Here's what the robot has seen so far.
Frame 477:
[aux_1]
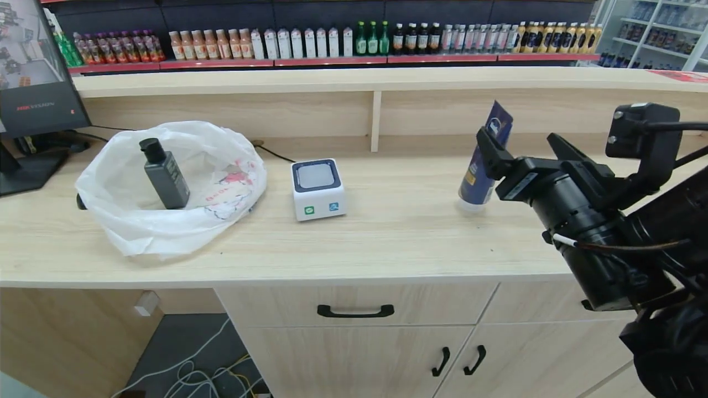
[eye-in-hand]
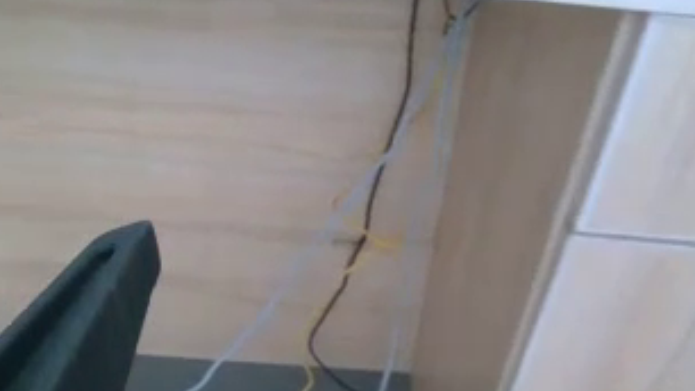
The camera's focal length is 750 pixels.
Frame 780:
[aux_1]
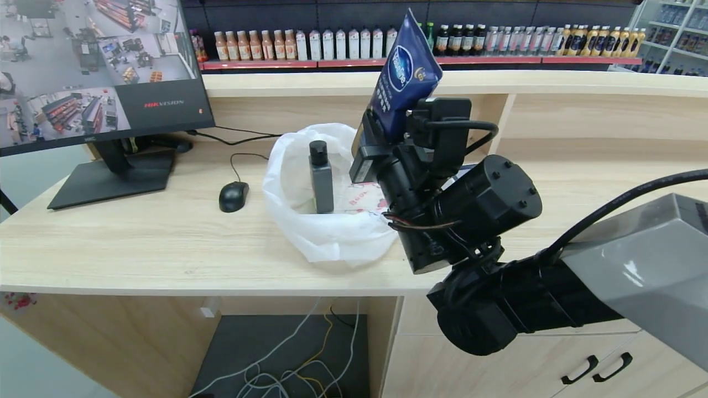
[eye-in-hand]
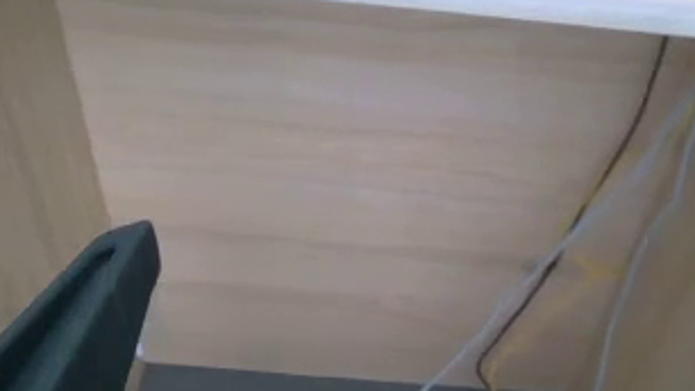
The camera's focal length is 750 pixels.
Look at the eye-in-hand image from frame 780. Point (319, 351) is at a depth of 119.0 cm.
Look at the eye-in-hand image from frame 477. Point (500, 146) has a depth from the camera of 58.8 cm.
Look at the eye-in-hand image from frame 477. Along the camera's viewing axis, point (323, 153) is 94.7 cm out.
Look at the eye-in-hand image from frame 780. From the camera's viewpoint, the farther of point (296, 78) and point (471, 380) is point (471, 380).
